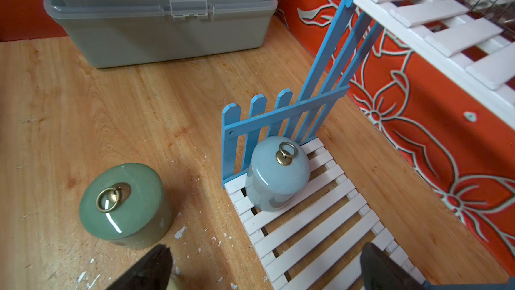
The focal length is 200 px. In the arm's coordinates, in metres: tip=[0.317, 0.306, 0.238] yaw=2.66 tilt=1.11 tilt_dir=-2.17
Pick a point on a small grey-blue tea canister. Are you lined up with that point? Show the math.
Small grey-blue tea canister: at (277, 175)
Where the gripper would land if it went straight down: (228, 281)
Gap right in the picture ≈ 0.042 m
Gap up in the picture ≈ 0.100 m
Picture right, in the arm's axes = (cos(yaw), sin(yaw)) = (cos(2.66), sin(2.66)) = (-0.886, 0.463)
Picture up, in the arm's axes = (-sin(yaw), cos(yaw)) = (-0.463, -0.886)
Move = gap right × picture right + gap up × picture up = 0.042 × (-0.886, 0.463) + 0.100 × (-0.463, -0.886) = (-0.084, -0.069) m
Goal = tip + move = (0.317, 0.306) + (-0.084, -0.069) = (0.233, 0.237) m
Length of the move = √((-0.084)² + (-0.069)²) = 0.109 m
Lined up (within 0.02 m)? 0.109 ≥ 0.02, so no
